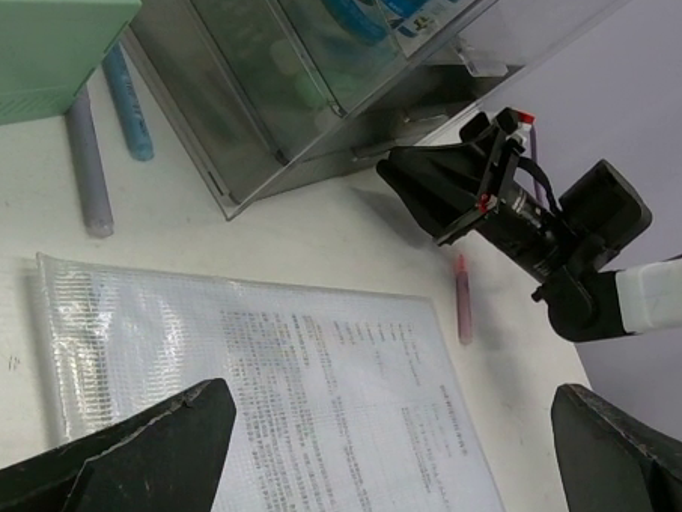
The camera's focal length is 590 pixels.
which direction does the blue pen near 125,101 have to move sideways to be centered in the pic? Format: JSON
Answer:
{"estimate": "right"}
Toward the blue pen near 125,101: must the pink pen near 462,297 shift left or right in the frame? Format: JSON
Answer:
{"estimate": "left"}
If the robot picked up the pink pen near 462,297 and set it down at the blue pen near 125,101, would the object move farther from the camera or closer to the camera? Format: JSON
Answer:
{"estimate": "closer"}
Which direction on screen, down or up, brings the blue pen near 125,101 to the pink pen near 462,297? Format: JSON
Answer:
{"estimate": "down"}
